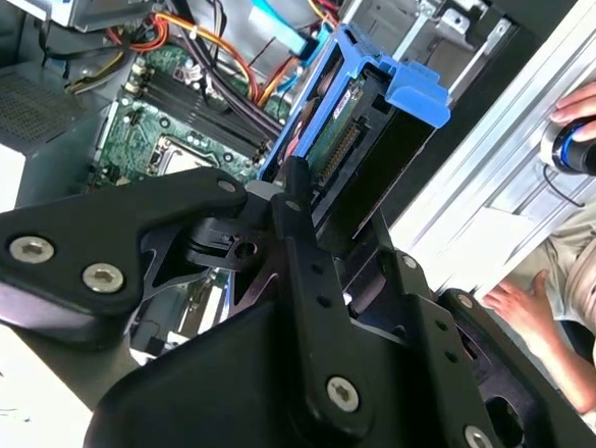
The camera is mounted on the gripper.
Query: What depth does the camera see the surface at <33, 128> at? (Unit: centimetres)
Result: 32.5 cm
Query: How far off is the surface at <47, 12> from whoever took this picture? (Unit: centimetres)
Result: 23.7 cm
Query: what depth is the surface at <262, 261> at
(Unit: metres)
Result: 0.113 m
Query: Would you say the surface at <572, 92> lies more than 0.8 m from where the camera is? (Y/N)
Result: N
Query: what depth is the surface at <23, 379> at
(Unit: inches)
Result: 2.6 in
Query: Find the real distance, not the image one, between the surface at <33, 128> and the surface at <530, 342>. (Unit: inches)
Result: 32.5 in
